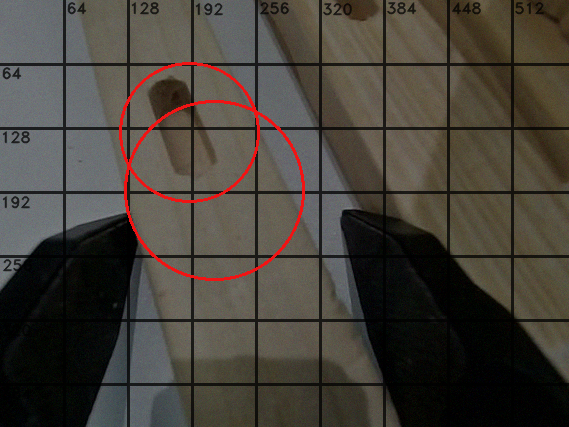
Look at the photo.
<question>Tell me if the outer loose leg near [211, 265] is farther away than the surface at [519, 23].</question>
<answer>No.</answer>
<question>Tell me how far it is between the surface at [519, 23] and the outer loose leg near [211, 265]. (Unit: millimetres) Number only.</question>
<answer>114</answer>
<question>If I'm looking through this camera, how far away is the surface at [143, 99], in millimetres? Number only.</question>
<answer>88</answer>
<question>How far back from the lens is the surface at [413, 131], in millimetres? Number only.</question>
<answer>93</answer>
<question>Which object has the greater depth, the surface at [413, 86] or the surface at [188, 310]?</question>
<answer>surface at [413, 86]</answer>
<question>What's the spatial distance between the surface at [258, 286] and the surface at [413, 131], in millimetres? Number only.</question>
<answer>59</answer>
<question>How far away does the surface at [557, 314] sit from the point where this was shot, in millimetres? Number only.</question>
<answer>79</answer>
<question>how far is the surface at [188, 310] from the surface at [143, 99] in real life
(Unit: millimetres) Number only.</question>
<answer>58</answer>
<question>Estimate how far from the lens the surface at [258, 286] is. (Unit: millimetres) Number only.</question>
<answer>73</answer>
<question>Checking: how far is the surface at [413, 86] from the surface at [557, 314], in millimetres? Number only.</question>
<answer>67</answer>
